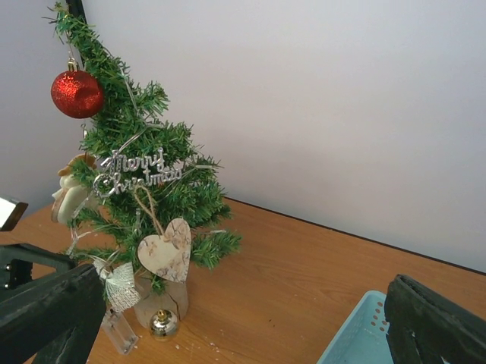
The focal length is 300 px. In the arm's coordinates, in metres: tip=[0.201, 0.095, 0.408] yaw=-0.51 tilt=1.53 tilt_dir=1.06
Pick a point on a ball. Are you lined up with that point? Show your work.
Ball: at (77, 92)
Spot straight below the gripper: below the picture
Offset right in the picture ~ -0.172 m
Offset up in the picture ~ 0.230 m
Picture right, in the arm's axes = (cos(yaw), sin(yaw)) = (cos(-0.51), sin(-0.51)) = (0.873, -0.488)
Picture up, in the arm's axes = (-sin(yaw), cos(yaw)) = (0.488, 0.873)
Move = offset right * picture right + offset up * picture up = -0.172 * (0.873, -0.488) + 0.230 * (0.488, 0.873) = (-0.038, 0.285) m
Goal = tip + move = (0.201, 0.095) + (-0.038, 0.285) = (0.163, 0.380) m
Length of the move = sqrt((-0.038)**2 + 0.285**2) = 0.288 m
Lined up (within 0.02 m)? 0.288 >= 0.02, so no
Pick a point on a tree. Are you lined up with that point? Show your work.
Tree: at (191, 197)
Spot straight below the gripper: below the picture
Offset right in the picture ~ -0.070 m
Offset up in the picture ~ 0.248 m
Picture right, in the arm's axes = (cos(yaw), sin(yaw)) = (cos(-0.51), sin(-0.51)) = (0.873, -0.488)
Picture up, in the arm's axes = (-sin(yaw), cos(yaw)) = (0.488, 0.873)
Move = offset right * picture right + offset up * picture up = -0.070 * (0.873, -0.488) + 0.248 * (0.488, 0.873) = (0.060, 0.251) m
Goal = tip + move = (0.201, 0.095) + (0.060, 0.251) = (0.261, 0.346) m
Length of the move = sqrt(0.060**2 + 0.251**2) = 0.258 m
Lined up (within 0.02 m)? 0.258 >= 0.02, so no
